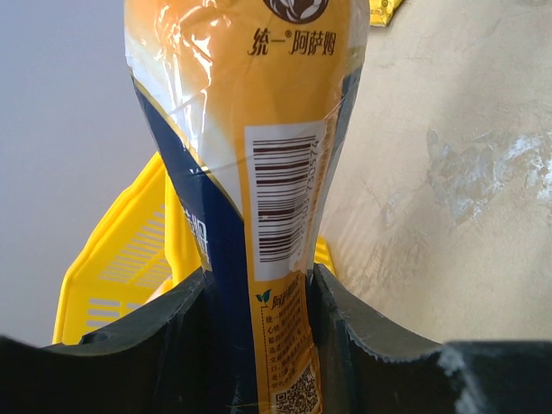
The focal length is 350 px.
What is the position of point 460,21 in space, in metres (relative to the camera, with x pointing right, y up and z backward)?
(0.214, 0.215, -0.399)

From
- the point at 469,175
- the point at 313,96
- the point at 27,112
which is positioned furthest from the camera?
the point at 27,112

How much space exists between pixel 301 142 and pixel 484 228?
31.6 centimetres

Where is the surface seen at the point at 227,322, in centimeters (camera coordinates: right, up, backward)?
(-1.3, -3.1, -9.3)

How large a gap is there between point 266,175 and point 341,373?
0.048m

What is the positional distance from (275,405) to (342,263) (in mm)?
344

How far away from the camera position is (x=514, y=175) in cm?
31.5

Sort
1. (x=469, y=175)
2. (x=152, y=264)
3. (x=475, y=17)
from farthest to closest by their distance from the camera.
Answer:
1. (x=152, y=264)
2. (x=475, y=17)
3. (x=469, y=175)

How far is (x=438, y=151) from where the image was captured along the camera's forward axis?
378 mm

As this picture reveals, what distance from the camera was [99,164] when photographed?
1.854 feet

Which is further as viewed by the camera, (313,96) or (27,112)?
(27,112)

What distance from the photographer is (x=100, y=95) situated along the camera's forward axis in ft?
1.763

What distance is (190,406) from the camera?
0.100 m

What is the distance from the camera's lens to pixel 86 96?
0.528m

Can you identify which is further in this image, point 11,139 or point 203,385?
point 11,139

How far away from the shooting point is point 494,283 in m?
0.304

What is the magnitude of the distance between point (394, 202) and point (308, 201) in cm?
34.5

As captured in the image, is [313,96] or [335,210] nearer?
[313,96]

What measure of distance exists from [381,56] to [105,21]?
1.305 feet

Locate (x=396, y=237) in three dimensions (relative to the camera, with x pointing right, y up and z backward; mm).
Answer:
(136, -34, -389)

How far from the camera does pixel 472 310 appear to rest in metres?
0.312

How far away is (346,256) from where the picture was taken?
0.435 m

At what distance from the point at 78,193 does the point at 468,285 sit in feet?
1.824
